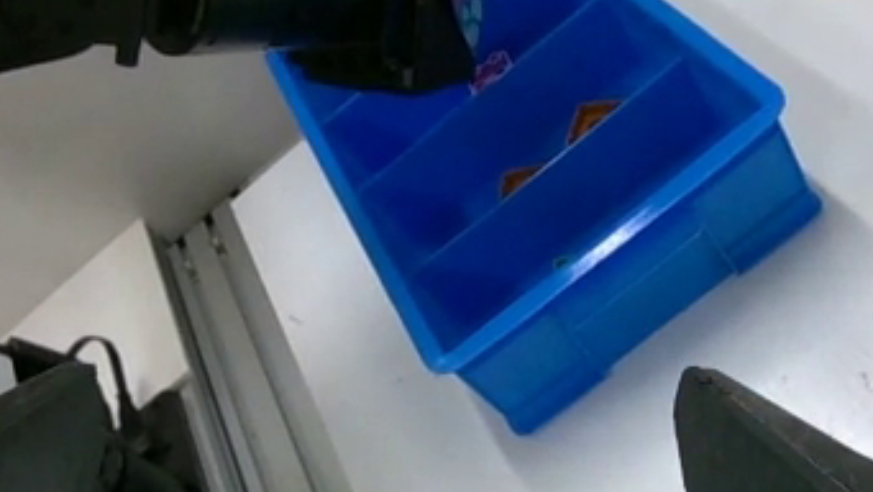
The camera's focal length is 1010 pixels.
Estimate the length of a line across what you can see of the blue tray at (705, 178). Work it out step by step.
Real size ~ 19.4 cm
Opposite edges: (370, 253), (681, 15)
Size in pixels = sqrt((681 - 370)**2 + (253 - 15)**2) = 392 px
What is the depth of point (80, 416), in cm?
14.0
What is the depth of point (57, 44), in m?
0.394
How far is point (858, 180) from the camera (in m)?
0.486
